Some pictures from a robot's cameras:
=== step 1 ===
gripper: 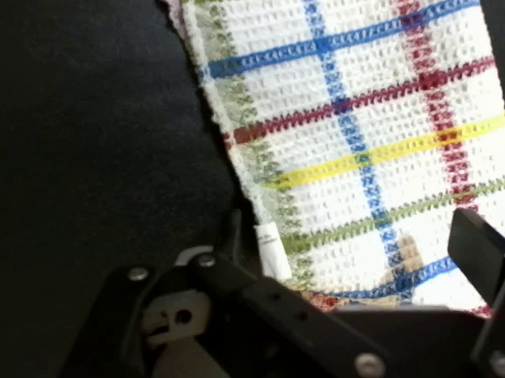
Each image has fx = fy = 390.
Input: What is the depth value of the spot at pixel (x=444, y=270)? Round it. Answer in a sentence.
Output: The spot at pixel (x=444, y=270) appears at a camera distance of 17cm.
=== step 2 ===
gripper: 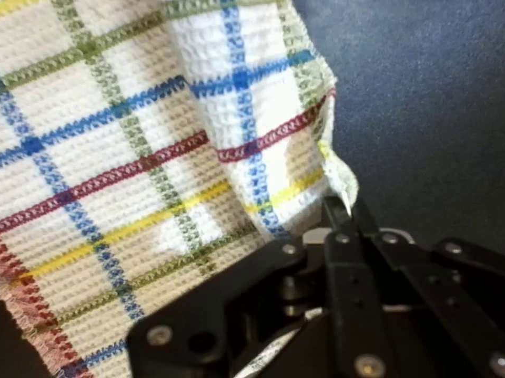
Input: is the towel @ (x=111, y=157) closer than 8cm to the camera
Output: no
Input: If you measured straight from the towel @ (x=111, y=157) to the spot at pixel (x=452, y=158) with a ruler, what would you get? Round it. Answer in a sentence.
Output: In the real scene, the towel @ (x=111, y=157) and the spot at pixel (x=452, y=158) are separated by 19cm, point to point.
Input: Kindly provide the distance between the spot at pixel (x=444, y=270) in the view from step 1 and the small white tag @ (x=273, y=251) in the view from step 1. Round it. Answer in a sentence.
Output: The straight-line distance between the spot at pixel (x=444, y=270) in the view from step 1 and the small white tag @ (x=273, y=251) in the view from step 1 is 8cm.
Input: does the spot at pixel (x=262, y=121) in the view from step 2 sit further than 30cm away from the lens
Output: no
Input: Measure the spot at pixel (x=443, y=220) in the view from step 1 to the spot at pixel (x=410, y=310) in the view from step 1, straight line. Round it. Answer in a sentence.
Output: As the crow flies, the spot at pixel (x=443, y=220) in the view from step 1 to the spot at pixel (x=410, y=310) in the view from step 1 is 10cm.
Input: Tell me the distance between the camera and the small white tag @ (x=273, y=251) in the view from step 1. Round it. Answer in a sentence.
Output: Looking through the camera, the small white tag @ (x=273, y=251) in the view from step 1 is about 16cm away.
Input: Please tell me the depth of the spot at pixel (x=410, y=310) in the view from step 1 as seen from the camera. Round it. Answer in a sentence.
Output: The camera sees the spot at pixel (x=410, y=310) in the view from step 1 at a depth of 9cm.
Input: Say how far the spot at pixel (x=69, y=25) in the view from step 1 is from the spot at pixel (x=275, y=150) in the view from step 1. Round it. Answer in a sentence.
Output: The estimated distance from the spot at pixel (x=275, y=150) in the view from step 1 to the spot at pixel (x=69, y=25) in the view from step 1 is 10cm.
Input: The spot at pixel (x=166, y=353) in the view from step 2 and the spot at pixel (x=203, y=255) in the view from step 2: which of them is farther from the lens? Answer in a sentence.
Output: When the spot at pixel (x=166, y=353) in the view from step 2 and the spot at pixel (x=203, y=255) in the view from step 2 are compared by camera distance, the farther is the spot at pixel (x=203, y=255) in the view from step 2.
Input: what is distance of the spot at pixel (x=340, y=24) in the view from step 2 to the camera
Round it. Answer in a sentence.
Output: The distance between the lens and the spot at pixel (x=340, y=24) in the view from step 2 is 20cm.
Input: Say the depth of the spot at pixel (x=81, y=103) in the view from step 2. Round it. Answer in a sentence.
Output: The camera sees the spot at pixel (x=81, y=103) in the view from step 2 at a depth of 18cm.
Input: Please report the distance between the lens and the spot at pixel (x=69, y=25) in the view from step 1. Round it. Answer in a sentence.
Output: The spot at pixel (x=69, y=25) in the view from step 1 appears at a camera distance of 16cm.
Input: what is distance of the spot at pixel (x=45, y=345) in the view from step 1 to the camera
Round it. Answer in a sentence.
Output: Along the camera's viewing axis, the spot at pixel (x=45, y=345) in the view from step 1 is 16cm out.
